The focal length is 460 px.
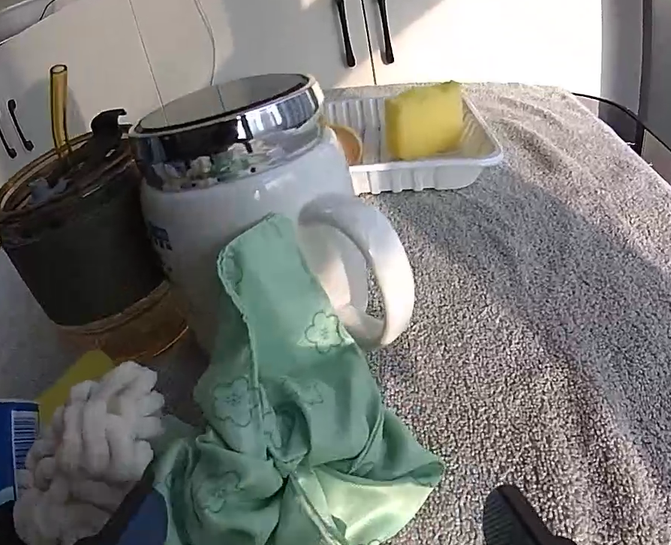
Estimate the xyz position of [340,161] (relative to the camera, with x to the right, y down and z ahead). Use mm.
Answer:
(2, -44, 178)

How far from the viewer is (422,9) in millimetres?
635

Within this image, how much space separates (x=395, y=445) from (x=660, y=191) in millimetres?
337

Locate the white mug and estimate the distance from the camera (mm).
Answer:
[215, 213], 155 mm

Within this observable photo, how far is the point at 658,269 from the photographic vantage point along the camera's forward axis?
9.11 inches

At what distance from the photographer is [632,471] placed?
13.4cm

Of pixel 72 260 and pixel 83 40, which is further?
pixel 83 40

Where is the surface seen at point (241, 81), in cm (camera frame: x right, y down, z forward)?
(-4.0, -8.6, 18.8)

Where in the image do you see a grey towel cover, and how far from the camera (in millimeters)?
[621,371], 177 millimeters

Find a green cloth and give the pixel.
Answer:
(284, 447)

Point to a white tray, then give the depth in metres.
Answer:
(420, 169), 0.312 metres

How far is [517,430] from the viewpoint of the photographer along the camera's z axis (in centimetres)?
16.3

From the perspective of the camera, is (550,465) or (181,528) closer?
(181,528)

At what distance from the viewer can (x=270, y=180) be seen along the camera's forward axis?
155 mm

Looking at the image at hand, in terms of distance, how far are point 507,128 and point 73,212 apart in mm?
403

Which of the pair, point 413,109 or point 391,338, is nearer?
point 391,338

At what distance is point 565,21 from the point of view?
0.60 metres

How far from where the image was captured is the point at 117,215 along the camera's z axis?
182 millimetres

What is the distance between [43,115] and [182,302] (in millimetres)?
899

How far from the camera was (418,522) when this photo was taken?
0.14m

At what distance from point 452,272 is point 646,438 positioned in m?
0.14

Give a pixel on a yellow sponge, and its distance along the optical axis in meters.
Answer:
(422, 120), 0.359 meters
